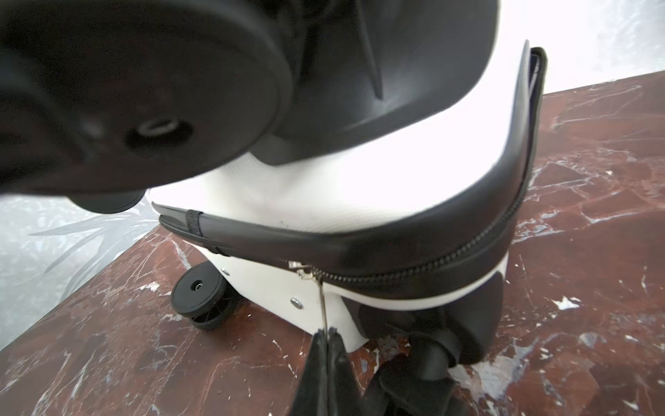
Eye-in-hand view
Compute the depth of the surface at (342,362) in camera coordinates. 7.4 cm
Compute the depth of the surface at (540,384) in camera coordinates. 13.9 cm
Compute the depth of the surface at (193,318) in camera coordinates. 24.8 cm
Compute the depth of the surface at (190,222) in camera coordinates. 15.2 cm
Compute the depth of the surface at (140,398) in camera coordinates. 22.5 cm
Compute the depth of the surface at (158,361) in camera coordinates. 25.1 cm
Between the surface at (193,318) and the surface at (540,384), what's the distance? 28.8 cm
